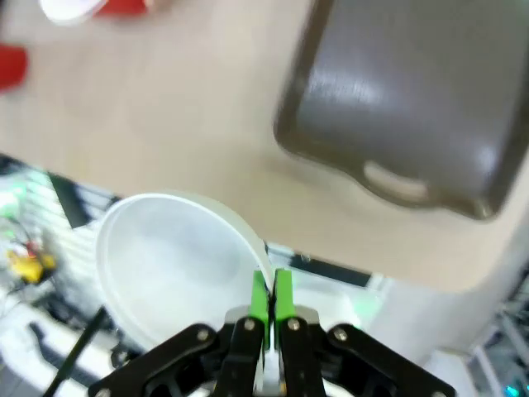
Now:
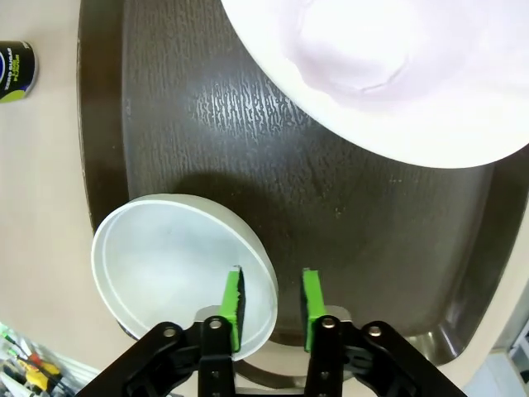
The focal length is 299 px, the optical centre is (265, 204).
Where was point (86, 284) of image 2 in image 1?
[228, 99]
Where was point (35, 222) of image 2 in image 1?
[195, 37]
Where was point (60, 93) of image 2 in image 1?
out of view
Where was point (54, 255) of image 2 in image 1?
[204, 68]
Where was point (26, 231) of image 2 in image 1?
[174, 45]
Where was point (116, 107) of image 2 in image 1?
out of view
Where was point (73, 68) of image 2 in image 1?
out of view
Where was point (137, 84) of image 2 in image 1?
out of view
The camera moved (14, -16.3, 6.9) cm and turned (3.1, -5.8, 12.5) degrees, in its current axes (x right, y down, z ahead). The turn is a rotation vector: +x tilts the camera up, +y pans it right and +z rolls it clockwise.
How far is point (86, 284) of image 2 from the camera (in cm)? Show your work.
Match in image 1: (228, 99)
Lens distortion: too large to triangulate
Depth ≈ 24.2 cm
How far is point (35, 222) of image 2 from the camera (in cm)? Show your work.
Match in image 1: (195, 37)
Lens distortion: too large to triangulate
Depth ≈ 22.6 cm
